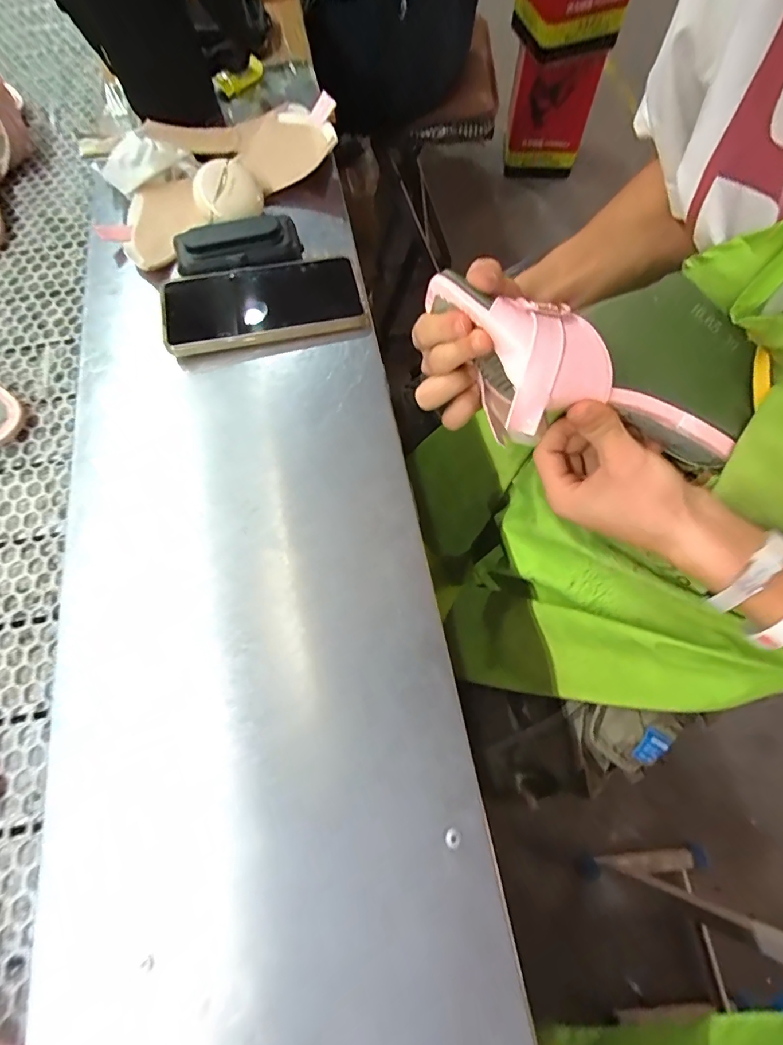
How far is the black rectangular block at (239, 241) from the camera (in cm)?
39.0
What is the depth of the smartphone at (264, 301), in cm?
37.3
